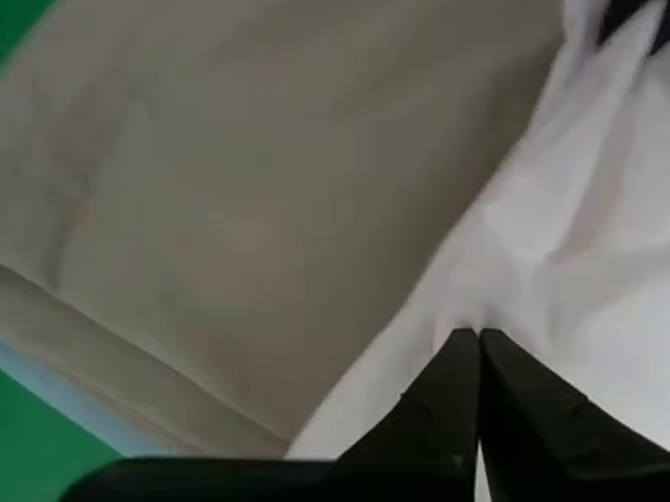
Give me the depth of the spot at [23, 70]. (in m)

I'd say 0.129m.

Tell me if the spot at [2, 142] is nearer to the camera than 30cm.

yep

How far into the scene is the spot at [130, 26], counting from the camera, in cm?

The depth is 13.4cm.

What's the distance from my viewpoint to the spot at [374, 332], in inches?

Approximately 5.1in.

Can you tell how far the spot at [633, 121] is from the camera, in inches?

Maybe 4.5in.

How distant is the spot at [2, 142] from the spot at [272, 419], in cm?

Around 8.4cm, point to point.

